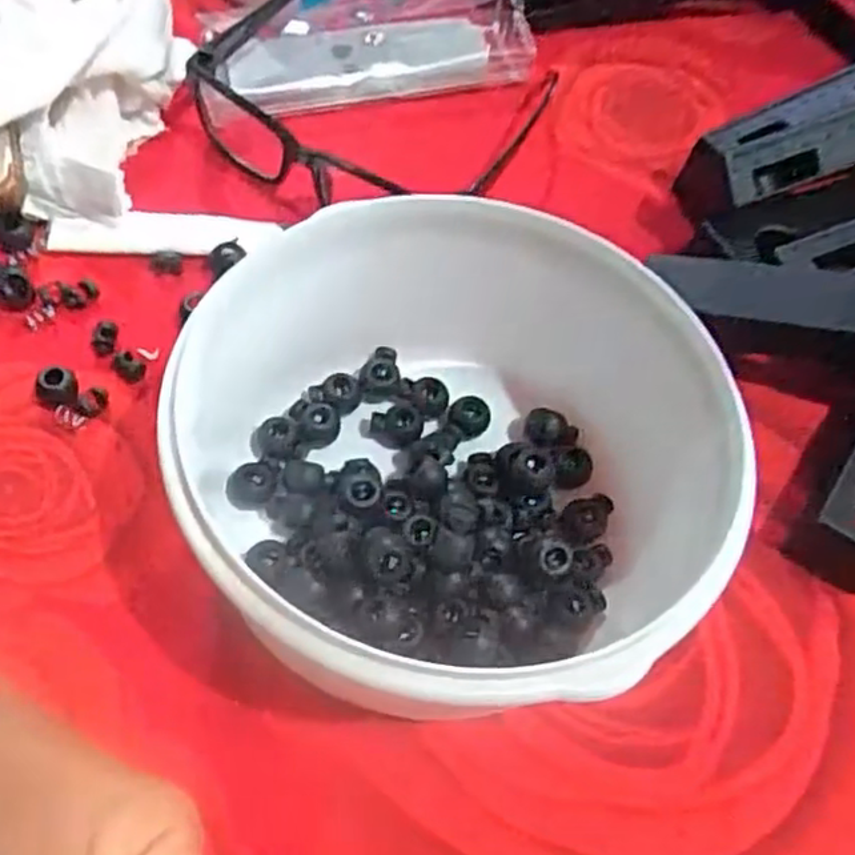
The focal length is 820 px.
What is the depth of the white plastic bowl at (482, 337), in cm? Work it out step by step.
Edge pixels: (156, 454), (755, 454)
Physical span ~ 19.2 cm
Span in pixels = 755 - 156 = 599 px
Distance = focal length * physical span / span in pixels = 820 * 19.2 / 599 = 26.3 cm
